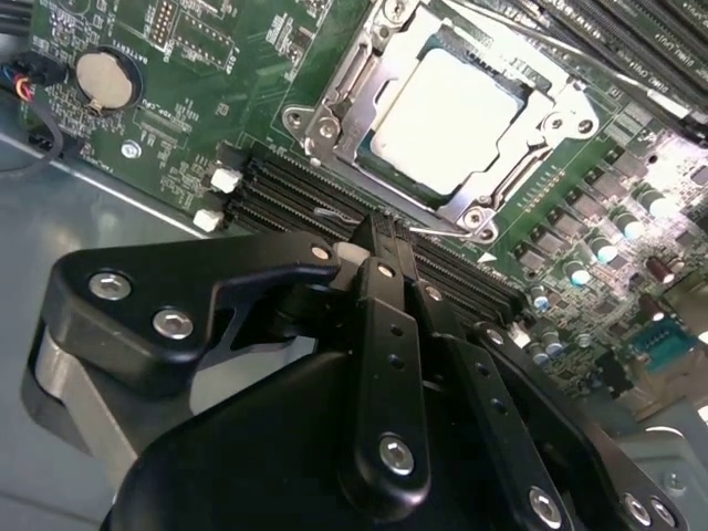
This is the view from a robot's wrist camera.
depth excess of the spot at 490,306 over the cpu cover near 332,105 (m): 0.051
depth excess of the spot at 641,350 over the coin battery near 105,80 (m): 0.060
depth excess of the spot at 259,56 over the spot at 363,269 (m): 0.040
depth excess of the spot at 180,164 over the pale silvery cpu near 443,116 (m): 0.025
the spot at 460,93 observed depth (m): 0.151
